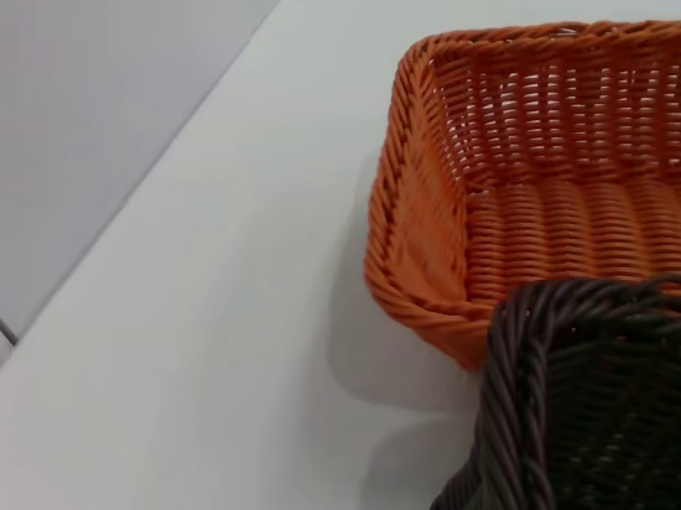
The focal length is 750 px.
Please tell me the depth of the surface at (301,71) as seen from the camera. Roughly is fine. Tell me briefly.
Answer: Its depth is about 24 in.
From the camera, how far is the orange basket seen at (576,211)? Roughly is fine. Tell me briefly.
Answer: The orange basket seen at (576,211) sits about 18 in away.
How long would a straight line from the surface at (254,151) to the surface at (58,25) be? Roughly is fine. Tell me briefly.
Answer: I'd say 6 in.
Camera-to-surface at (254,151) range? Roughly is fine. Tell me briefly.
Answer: Somewhere near 22 in.
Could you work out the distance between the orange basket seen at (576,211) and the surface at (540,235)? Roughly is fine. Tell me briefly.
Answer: Close to 1 in.
